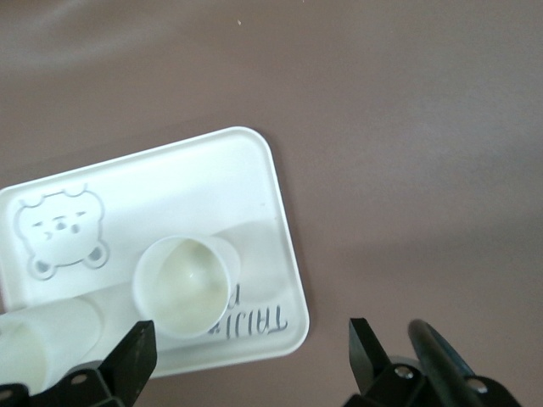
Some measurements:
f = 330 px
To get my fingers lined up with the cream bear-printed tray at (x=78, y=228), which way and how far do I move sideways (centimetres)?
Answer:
My estimate is 19.1 cm left.
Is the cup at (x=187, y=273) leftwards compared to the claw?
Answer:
yes
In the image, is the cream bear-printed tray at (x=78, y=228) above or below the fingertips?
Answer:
In the image, the cream bear-printed tray at (x=78, y=228) is above the fingertips.
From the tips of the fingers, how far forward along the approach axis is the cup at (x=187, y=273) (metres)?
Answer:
Around 0.163 m to go.
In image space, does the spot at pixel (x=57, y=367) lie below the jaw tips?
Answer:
Yes.
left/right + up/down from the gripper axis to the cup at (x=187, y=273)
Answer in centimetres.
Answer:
The gripper should go 7.3 cm left and 2.8 cm down.
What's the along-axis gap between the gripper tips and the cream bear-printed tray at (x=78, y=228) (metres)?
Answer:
About 0.180 m.
